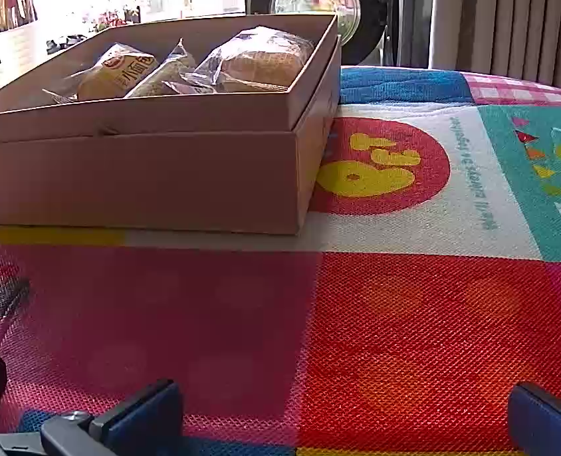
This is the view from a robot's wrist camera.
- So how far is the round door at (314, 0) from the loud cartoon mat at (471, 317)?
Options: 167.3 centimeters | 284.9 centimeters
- 167.3 centimeters
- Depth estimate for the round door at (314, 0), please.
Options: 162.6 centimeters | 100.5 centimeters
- 162.6 centimeters
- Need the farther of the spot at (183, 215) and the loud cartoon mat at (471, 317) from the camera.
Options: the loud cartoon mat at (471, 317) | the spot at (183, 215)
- the spot at (183, 215)
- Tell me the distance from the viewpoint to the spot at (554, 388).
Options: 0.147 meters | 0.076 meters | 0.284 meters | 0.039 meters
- 0.147 meters
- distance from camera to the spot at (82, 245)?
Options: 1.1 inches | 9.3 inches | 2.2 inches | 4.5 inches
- 9.3 inches
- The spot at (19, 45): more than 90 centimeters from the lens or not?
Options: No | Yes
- Yes
